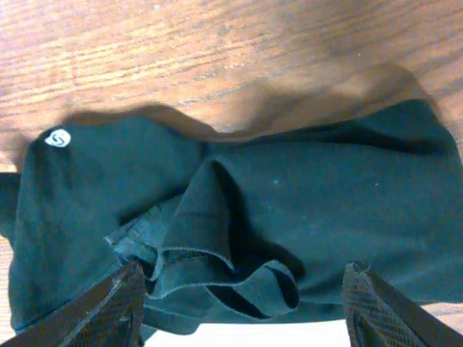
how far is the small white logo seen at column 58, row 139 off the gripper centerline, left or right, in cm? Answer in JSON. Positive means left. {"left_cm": 15.2}
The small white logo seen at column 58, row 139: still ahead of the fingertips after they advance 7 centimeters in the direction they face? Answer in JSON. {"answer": true}
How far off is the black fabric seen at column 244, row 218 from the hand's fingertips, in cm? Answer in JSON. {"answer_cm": 12.4}
